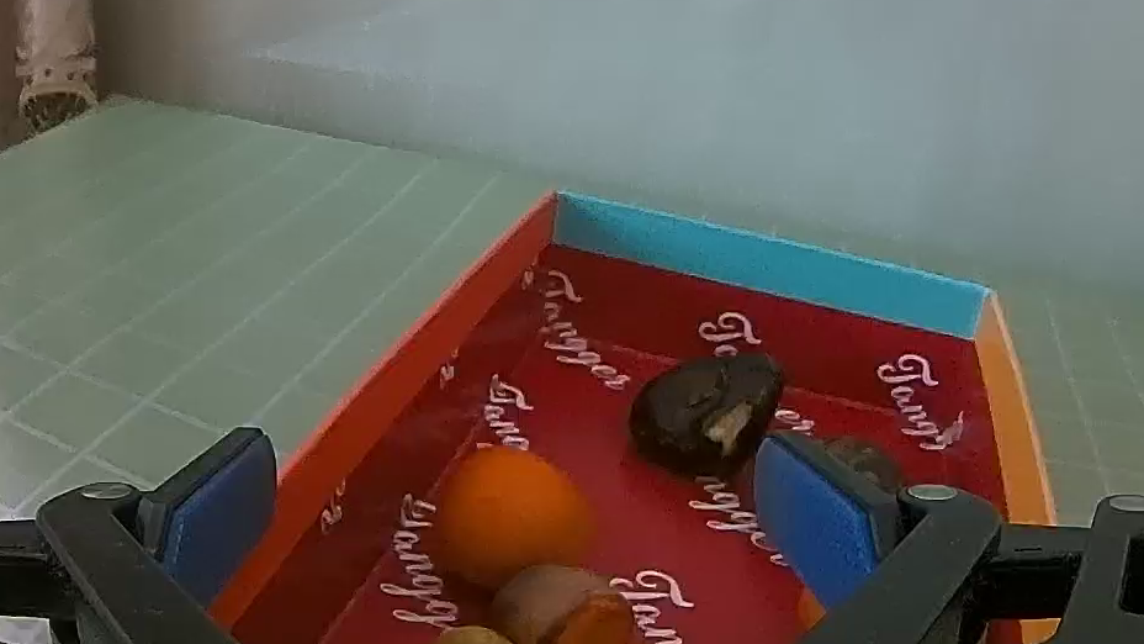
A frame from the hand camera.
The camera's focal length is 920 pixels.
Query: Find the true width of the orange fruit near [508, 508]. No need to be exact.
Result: approx. 4cm
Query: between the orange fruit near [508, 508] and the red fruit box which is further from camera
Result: the red fruit box
